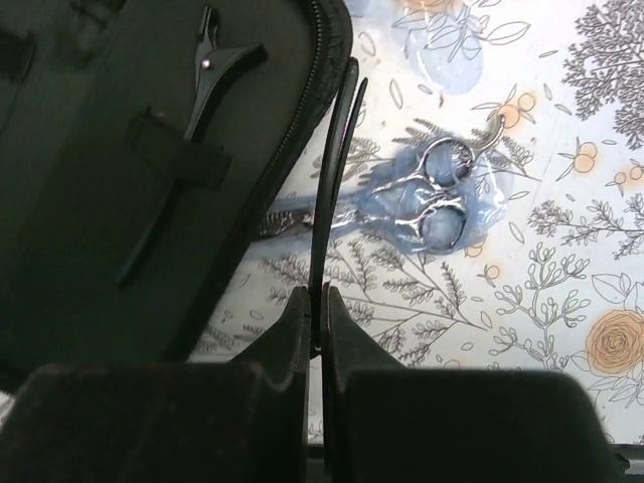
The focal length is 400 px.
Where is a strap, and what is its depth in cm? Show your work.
Position in the image: (182, 160)
Endpoints: (129, 127), (223, 180)
Apparent size = √((223 - 129)² + (180 - 127)²) = 108 px
Real size ≈ 4.4 cm
Distance from the camera = focal length · real size / apparent size = 400 · 4.4 / 108 = 16.3 cm
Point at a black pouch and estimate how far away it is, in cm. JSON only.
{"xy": [95, 116], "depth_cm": 16.4}
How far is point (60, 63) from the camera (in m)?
0.158
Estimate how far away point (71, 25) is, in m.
0.156
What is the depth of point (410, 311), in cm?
20.0
